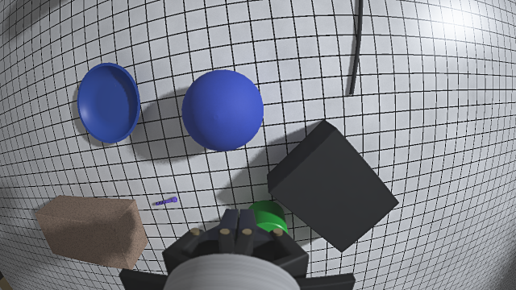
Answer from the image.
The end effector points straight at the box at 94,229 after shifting 0.159 m to the left and 0.055 m down.
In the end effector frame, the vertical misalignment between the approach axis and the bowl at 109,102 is 0.071 m up.
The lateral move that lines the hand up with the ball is 0.012 m to the left.
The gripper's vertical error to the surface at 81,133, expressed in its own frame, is 0.038 m up.
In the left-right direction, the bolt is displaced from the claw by 0.089 m to the left.
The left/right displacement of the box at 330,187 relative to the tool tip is 0.076 m to the right.
